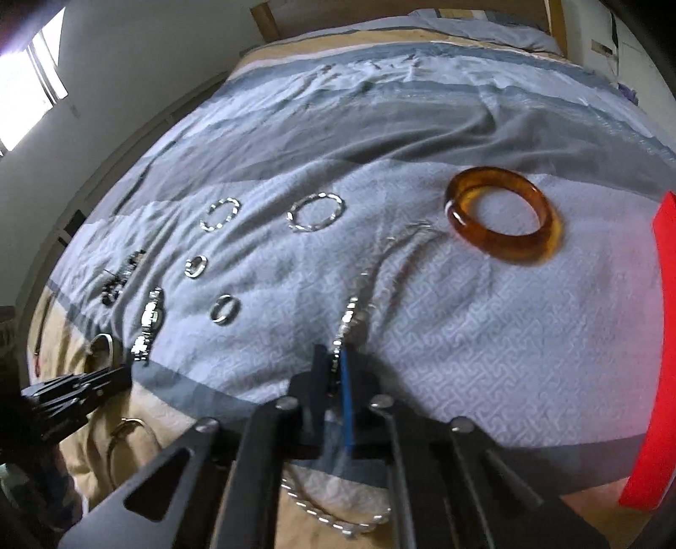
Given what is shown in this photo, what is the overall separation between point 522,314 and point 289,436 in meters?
0.112

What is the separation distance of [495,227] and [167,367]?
0.730 feet

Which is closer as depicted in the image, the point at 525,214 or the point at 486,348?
the point at 486,348

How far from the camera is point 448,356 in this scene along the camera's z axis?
10.1 cm

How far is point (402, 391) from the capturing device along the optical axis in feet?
0.323

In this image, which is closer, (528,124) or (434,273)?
(434,273)

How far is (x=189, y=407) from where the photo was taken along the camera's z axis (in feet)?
0.388

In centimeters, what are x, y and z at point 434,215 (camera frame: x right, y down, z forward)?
(6.0, -4.1, 14.3)

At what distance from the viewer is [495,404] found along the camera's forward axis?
83 mm

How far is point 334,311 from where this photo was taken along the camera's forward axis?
0.415ft

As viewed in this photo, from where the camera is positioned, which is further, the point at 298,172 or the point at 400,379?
the point at 298,172

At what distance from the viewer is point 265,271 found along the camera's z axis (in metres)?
0.153

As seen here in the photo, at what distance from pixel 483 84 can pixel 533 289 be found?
0.367m

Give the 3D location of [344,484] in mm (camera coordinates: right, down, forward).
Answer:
(4, 81, 82)

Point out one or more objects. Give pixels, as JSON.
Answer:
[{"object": "red-rimmed tray", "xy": [666, 380]}, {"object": "amber bangle", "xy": [502, 217]}, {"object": "silver chain necklace", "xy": [352, 315]}]

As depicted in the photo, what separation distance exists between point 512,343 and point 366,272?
82 millimetres

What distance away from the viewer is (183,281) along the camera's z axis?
0.575ft

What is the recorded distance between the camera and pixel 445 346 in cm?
10.4
